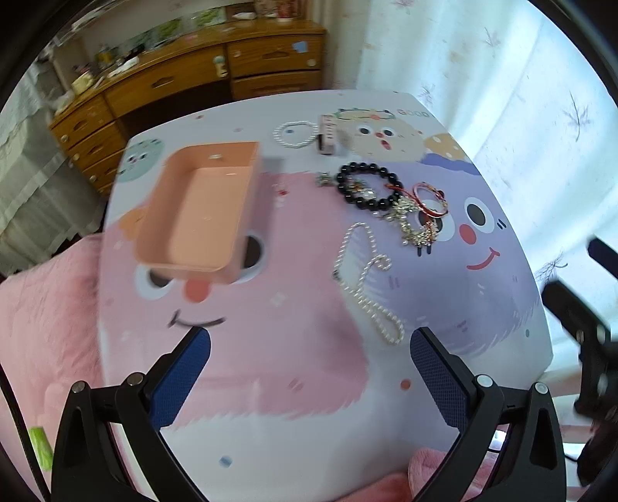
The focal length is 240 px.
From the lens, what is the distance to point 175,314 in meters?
0.236

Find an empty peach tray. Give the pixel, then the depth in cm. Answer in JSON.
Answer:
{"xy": [201, 210], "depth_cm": 28.4}

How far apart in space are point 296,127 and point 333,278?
0.872 ft

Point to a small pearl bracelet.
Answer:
[295,134]

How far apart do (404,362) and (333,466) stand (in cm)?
13.9

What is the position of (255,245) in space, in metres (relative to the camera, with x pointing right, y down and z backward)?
(-0.060, -0.019, -0.270)

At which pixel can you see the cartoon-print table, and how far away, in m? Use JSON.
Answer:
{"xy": [293, 347], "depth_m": 0.229}

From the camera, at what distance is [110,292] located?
0.783 feet

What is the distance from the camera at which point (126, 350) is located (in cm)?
21.4

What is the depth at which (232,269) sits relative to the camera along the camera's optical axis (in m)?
0.231

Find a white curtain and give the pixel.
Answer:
(482,77)

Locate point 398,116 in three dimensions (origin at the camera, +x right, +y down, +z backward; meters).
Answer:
(0.183, -0.296, -0.390)

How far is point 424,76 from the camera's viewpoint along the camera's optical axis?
1.215 feet

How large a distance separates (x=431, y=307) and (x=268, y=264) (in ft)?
0.643

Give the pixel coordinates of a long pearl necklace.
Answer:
(362, 299)

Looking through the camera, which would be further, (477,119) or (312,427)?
(477,119)

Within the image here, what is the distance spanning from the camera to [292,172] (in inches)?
12.35

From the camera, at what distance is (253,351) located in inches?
8.90

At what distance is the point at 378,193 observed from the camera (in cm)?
30.5

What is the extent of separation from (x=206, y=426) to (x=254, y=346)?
11.0 centimetres

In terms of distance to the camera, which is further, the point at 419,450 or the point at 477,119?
the point at 477,119

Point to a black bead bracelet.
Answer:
[367,185]

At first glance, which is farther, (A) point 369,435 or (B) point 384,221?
(B) point 384,221
